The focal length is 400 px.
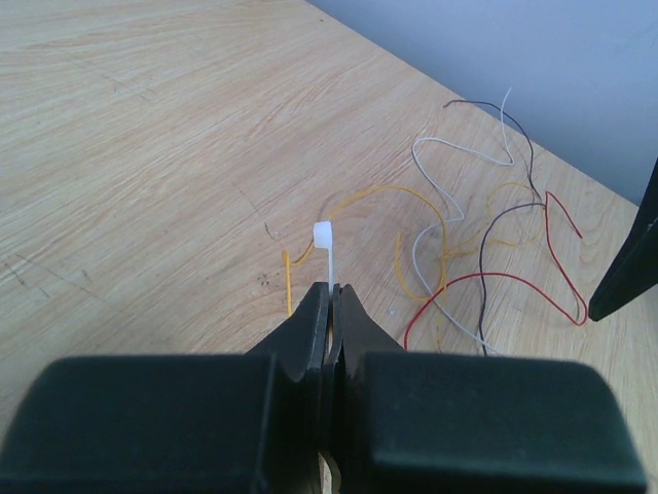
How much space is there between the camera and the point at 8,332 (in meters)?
0.193

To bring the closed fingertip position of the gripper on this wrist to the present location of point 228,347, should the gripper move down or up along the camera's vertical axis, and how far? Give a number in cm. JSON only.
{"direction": "down", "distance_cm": 3.8}

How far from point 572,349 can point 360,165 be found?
0.238 meters

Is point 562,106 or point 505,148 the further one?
point 562,106

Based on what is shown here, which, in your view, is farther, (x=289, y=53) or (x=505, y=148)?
(x=505, y=148)

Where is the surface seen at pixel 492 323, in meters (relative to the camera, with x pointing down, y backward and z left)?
(0.058, -0.309, -0.126)

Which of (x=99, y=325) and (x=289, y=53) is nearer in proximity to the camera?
(x=99, y=325)

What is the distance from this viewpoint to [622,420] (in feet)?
0.104

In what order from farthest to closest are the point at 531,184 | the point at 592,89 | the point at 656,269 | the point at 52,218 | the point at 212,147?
the point at 592,89, the point at 531,184, the point at 212,147, the point at 52,218, the point at 656,269

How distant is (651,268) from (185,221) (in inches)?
10.49

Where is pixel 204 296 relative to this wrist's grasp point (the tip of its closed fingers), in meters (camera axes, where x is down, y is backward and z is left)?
(0.011, -0.091, 0.069)

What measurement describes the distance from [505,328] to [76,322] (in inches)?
11.32

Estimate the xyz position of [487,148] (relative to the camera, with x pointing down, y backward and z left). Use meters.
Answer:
(-0.123, -0.495, -0.196)

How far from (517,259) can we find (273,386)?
37.9 cm

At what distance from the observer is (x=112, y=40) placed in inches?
14.54

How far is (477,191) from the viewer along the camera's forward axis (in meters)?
0.423

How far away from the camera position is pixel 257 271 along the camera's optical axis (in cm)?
26.5

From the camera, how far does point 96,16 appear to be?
38.4cm

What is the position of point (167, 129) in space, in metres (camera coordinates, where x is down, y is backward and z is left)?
(-0.095, -0.320, 0.130)

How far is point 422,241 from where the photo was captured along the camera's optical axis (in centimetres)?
34.2

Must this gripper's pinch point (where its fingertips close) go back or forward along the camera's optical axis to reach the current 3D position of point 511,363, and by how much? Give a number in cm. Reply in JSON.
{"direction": "back", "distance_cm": 11.6}

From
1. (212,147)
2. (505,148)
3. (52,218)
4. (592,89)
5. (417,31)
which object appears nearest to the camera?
(52,218)

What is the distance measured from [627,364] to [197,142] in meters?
0.399

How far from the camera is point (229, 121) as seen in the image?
13.92 inches

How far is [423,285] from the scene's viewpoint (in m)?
0.309

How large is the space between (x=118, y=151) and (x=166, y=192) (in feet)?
0.164

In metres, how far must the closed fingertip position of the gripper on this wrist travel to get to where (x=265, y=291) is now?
0.114
